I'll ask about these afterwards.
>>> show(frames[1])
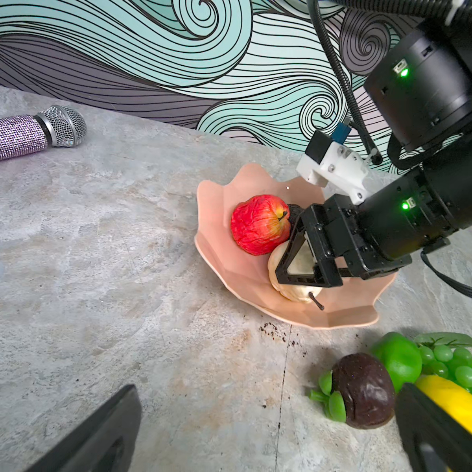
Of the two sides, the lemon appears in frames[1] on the right.
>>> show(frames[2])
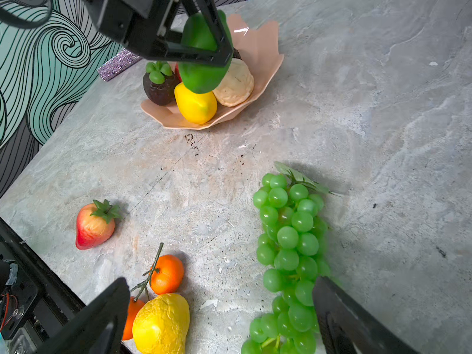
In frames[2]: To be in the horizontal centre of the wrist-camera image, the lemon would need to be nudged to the right.
